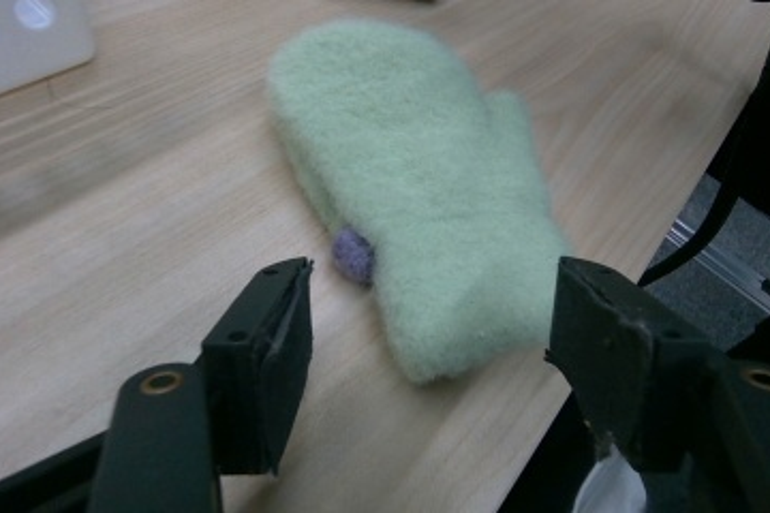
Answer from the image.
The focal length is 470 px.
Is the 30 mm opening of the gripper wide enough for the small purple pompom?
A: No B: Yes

B

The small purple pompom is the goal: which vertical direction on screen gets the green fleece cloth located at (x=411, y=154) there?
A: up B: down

B

